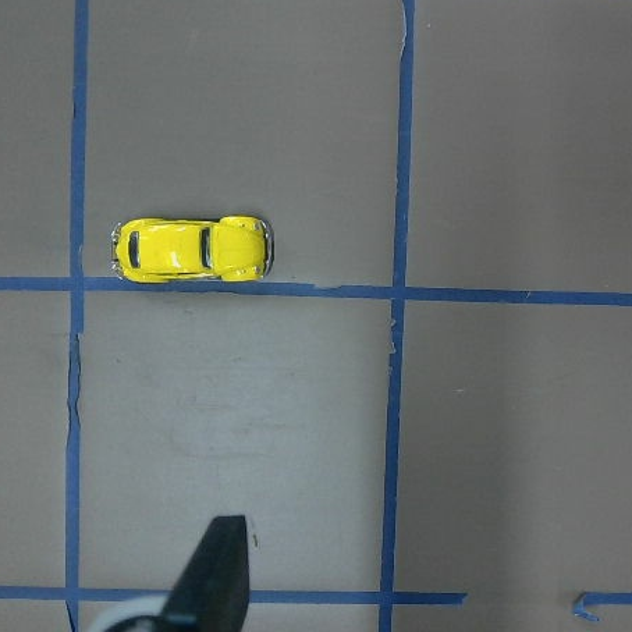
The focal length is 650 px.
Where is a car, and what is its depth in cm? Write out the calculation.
Pixel: (233, 248)
Edge pixels: (111, 250), (271, 247)
Size in pixels = sqrt((271 - 111)^2 + (250 - 247)^2) = 160 px
Physical size: about 11.4 cm
Distance from the camera = focal length * physical size / size in pixels = 650 * 11.4 / 160 = 46.3 cm
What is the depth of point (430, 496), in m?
0.503
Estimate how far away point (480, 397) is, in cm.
50.2
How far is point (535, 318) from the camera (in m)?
0.501
